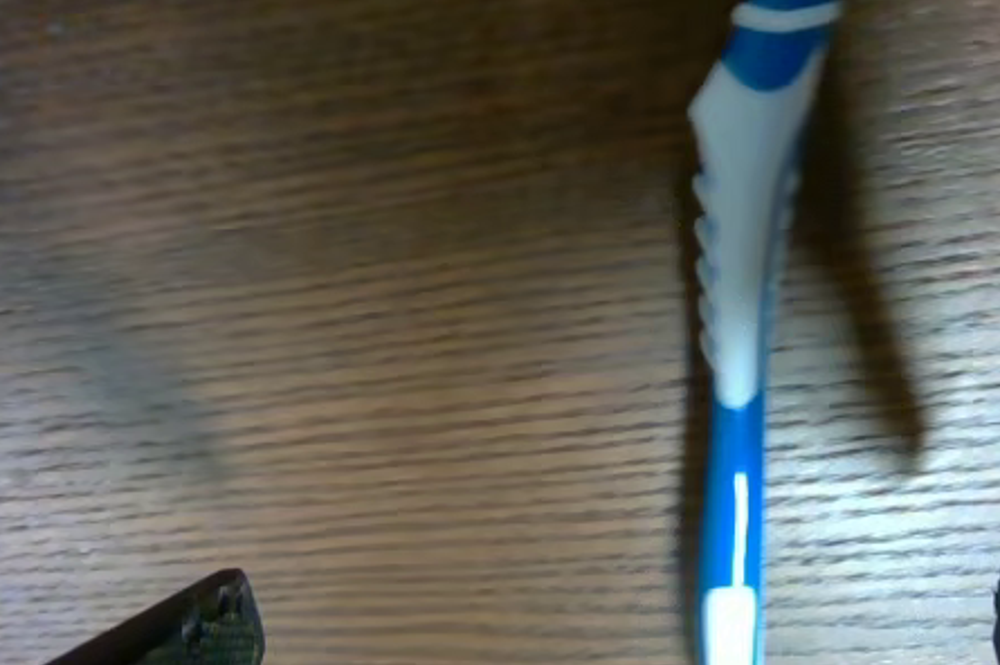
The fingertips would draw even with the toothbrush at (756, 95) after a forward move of 0.7 cm.
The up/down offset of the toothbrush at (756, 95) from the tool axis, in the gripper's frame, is 6.3 cm up.
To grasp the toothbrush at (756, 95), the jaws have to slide right.
